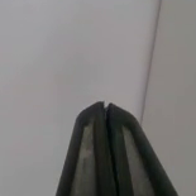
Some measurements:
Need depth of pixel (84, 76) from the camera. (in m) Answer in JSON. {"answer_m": 0.761}
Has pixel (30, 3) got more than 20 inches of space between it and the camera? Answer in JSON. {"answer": true}
